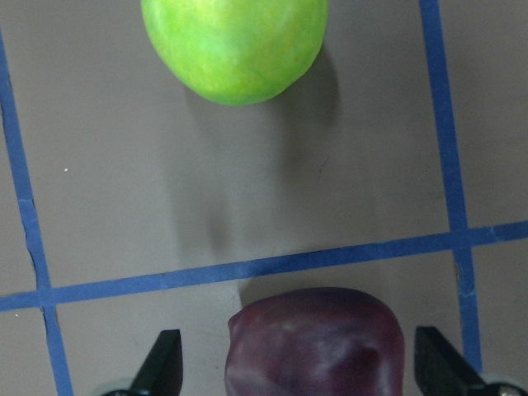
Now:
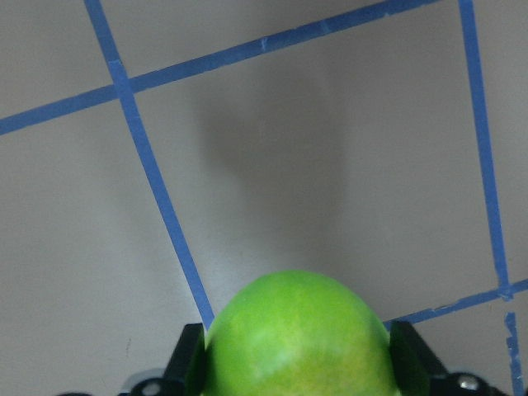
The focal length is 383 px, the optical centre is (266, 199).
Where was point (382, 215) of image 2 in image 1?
out of view
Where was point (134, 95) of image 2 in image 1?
out of view
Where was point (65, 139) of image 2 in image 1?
out of view
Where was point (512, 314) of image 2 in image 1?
out of view
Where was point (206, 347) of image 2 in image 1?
on the gripper
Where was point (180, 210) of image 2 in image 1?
out of view
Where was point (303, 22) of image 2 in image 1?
out of view
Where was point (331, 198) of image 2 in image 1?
out of view
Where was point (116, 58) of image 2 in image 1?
out of view
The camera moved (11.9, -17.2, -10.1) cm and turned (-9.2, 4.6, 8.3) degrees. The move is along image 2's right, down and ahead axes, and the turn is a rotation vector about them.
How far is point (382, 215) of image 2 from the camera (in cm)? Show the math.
Match in image 1: out of view, so can't triangulate
Depth ≈ 29.4 cm
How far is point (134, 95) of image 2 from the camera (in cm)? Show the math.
Match in image 1: out of view, so can't triangulate
Depth ≈ 26.0 cm
